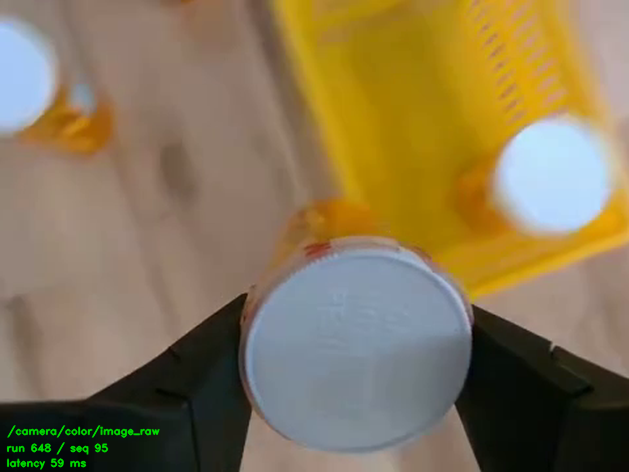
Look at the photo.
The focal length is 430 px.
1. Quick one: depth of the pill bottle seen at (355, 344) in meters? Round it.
0.08m
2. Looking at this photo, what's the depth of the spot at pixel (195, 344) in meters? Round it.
0.08m
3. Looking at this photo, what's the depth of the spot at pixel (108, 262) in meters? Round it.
0.23m
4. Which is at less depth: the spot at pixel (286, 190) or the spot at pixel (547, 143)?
the spot at pixel (547, 143)
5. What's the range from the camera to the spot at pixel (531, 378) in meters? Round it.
0.07m
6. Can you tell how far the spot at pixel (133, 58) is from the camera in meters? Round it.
0.23m
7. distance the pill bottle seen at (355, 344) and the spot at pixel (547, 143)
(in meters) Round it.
0.13m
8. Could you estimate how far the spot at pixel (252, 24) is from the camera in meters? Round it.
0.23m
